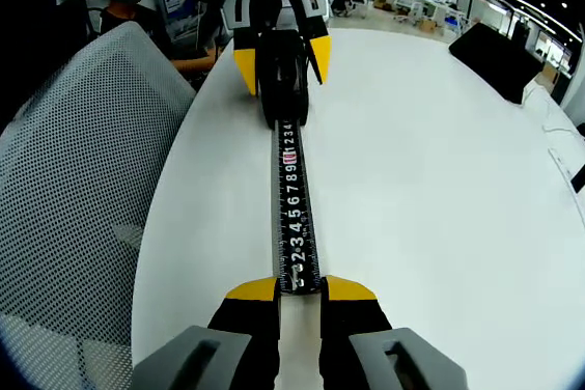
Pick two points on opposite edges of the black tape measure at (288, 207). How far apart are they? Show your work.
True span ≈ 2.2 cm
Edge pixels: (277, 208), (309, 206)
Span in the image = √((309 - 277)² + (208 - 206)²) = 32 px
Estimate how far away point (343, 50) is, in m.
0.34
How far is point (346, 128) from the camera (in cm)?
21.5
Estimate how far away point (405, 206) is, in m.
0.16
